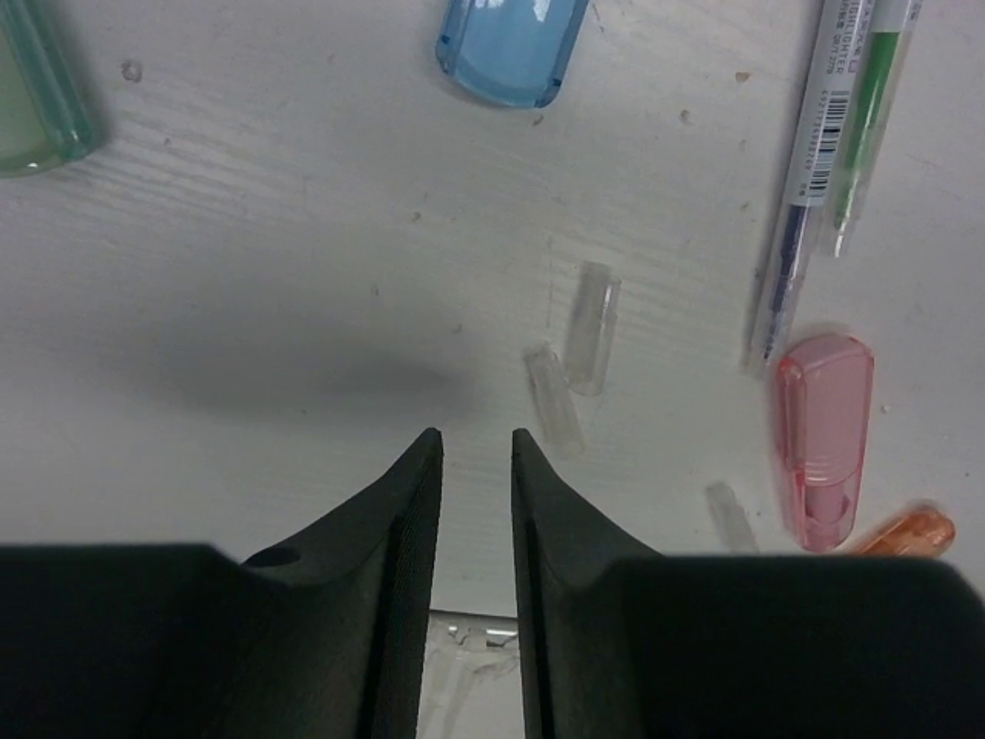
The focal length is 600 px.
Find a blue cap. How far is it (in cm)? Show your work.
Location: (511, 43)
Edge pixels: (436, 54), (570, 54)
Apparent size = 570 - 436 = 134 px
Physical size ≈ 2.8 cm
Distance from the camera = focal length * physical size / apparent size = 600 * 2.8 / 134 = 12.5 cm
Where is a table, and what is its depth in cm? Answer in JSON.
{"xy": [277, 233], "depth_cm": 14.2}
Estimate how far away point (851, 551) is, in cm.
23.2
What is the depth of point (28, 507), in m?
0.167
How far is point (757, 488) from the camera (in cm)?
20.4
